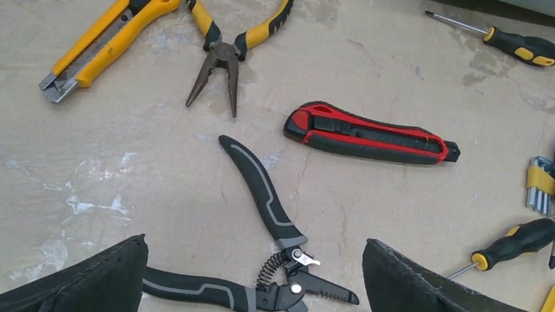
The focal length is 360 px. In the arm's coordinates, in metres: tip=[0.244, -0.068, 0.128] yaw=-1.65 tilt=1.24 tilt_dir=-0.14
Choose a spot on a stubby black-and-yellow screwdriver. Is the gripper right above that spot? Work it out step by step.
Stubby black-and-yellow screwdriver: pixel (530, 236)
Spot straight below the gripper: (231, 280)
Offset right in the picture ≈ 0.244 m
Offset up in the picture ≈ 0.040 m
Picture right, in the arm's axes = (cos(yaw), sin(yaw)) = (cos(-1.65), sin(-1.65)) = (-0.079, -0.997)
Picture up, in the arm's axes = (-sin(yaw), cos(yaw)) = (0.997, -0.079)
Move = offset right * picture right + offset up * picture up = 0.244 * (-0.079, -0.997) + 0.040 * (0.997, -0.079) = (0.021, -0.246) m
New position = tip + move = (0.244, -0.068) + (0.021, -0.246) = (0.265, -0.314) m
Distance to move = sqrt(0.021^2 + (-0.246)^2) = 0.247 m
Lined up (within 0.02 m)? 0.247 >= 0.02, so no
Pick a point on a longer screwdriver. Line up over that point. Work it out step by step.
Longer screwdriver: pixel (532, 50)
Spot straight below the gripper: (231, 280)
Offset right in the picture ≈ 0.310 m
Offset up in the picture ≈ 0.249 m
Picture right, in the arm's axes = (cos(yaw), sin(yaw)) = (cos(-1.65), sin(-1.65)) = (-0.079, -0.997)
Picture up, in the arm's axes = (-sin(yaw), cos(yaw)) = (0.997, -0.079)
Move = offset right * picture right + offset up * picture up = 0.310 * (-0.079, -0.997) + 0.249 * (0.997, -0.079) = (0.224, -0.329) m
New position = tip + move = (0.244, -0.068) + (0.224, -0.329) = (0.468, -0.397) m
Distance to move = sqrt(0.224^2 + (-0.329)^2) = 0.398 m
Lined up already (within 0.02 m)? 0.398 >= 0.02, so no
